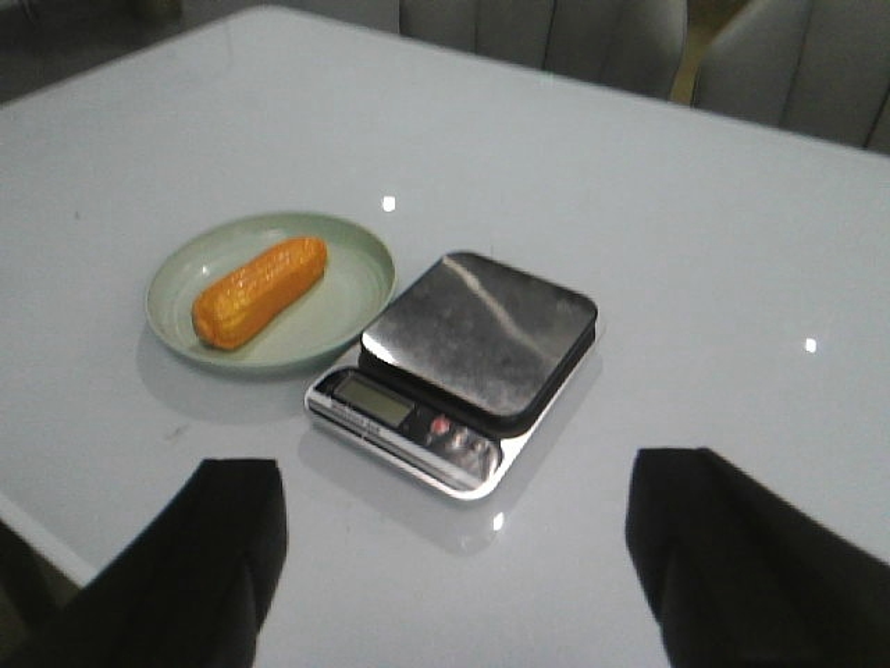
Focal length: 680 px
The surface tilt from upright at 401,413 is 88 degrees.
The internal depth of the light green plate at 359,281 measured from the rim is 2 centimeters.
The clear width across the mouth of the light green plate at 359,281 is 19 centimeters.
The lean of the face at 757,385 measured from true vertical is 90 degrees.
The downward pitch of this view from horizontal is 42 degrees.
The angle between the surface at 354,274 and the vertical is 79 degrees.
